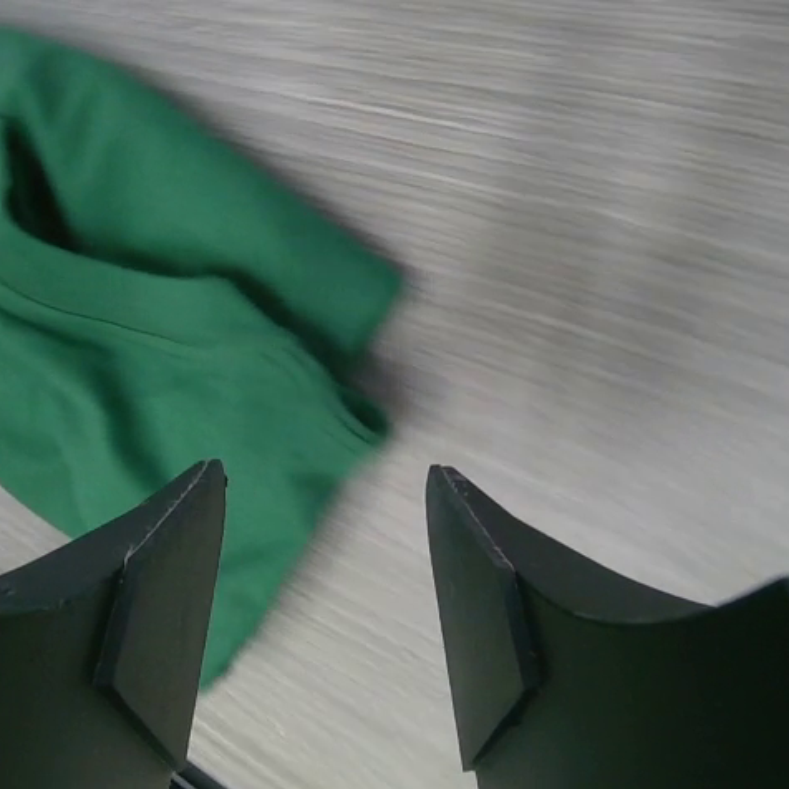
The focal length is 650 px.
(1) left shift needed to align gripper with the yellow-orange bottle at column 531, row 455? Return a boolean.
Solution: I can't tell, because I don't see any yellow-orange bottle.
